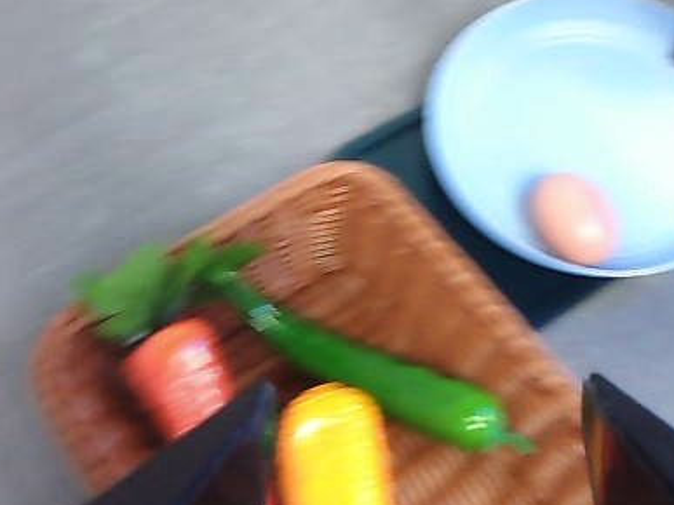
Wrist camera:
Is pixel x=460, y=427 or is pixel x=361, y=9 the farther one from the camera? pixel x=361, y=9
For this image, is the camera closer to pixel x=42, y=457 or not, when compared with pixel x=80, y=195? Yes.
Work out whether pixel x=620, y=432 or pixel x=74, y=220 is the more distant one. pixel x=74, y=220
